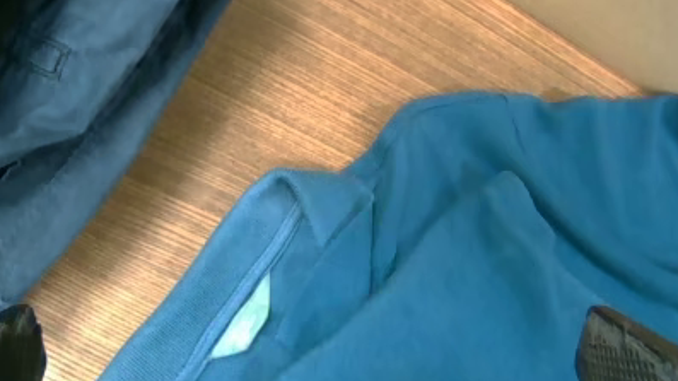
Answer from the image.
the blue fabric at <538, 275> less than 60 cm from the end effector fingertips yes
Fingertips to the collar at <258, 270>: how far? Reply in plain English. Close to 20.5 cm.
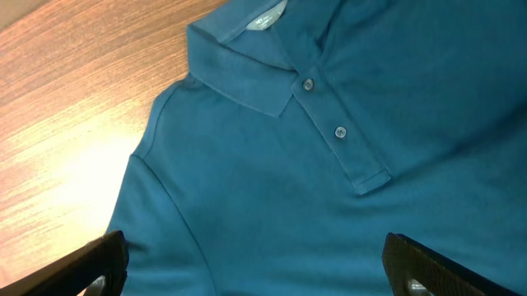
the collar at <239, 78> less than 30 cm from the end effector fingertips yes
